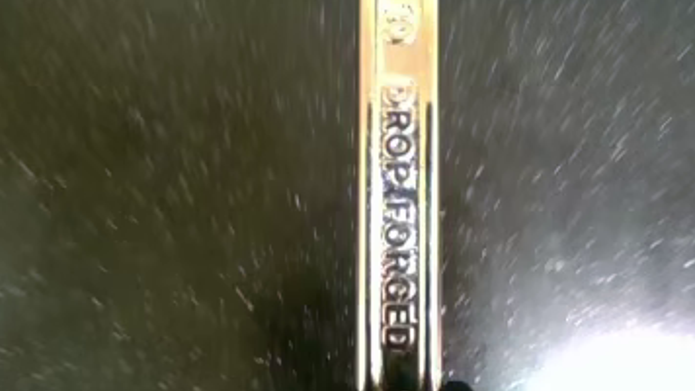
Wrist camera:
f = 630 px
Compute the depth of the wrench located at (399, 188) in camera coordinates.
Approx. 87 millimeters.
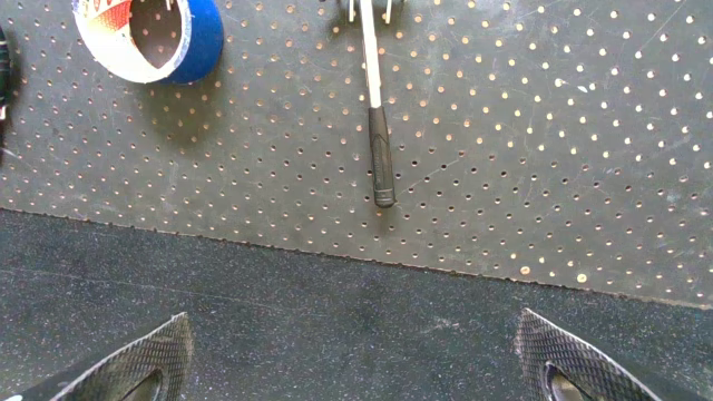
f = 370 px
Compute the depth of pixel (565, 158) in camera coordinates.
Approx. 302 millimeters.
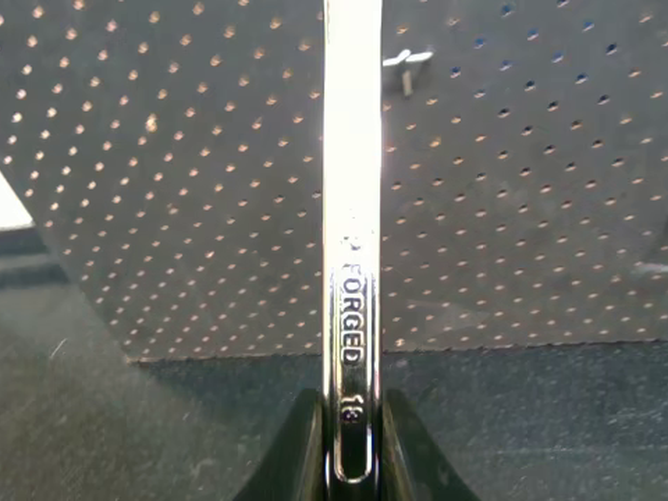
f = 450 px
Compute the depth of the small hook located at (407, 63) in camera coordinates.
Approx. 241 millimeters.
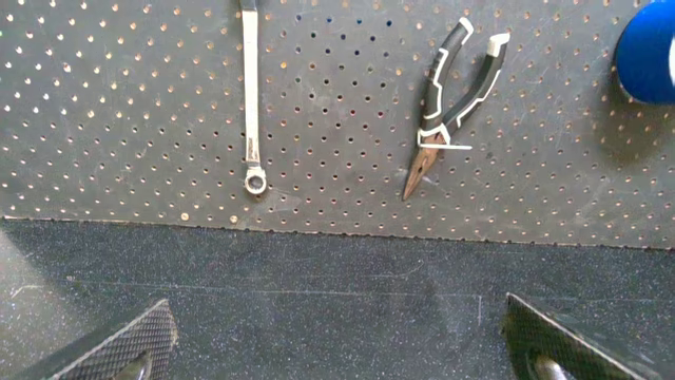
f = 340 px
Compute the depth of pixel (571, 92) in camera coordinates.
Approx. 314 millimeters.
